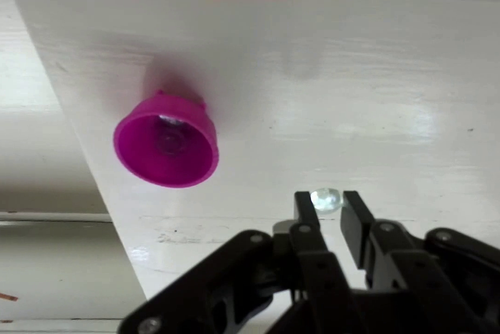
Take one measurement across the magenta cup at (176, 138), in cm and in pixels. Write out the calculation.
True size: about 5.7 cm
Edge pixels: (113, 138), (216, 138)
Size in pixels = 216 - 113 = 103 px
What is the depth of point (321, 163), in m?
0.252
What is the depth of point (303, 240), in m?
0.121
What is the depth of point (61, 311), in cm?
88.3
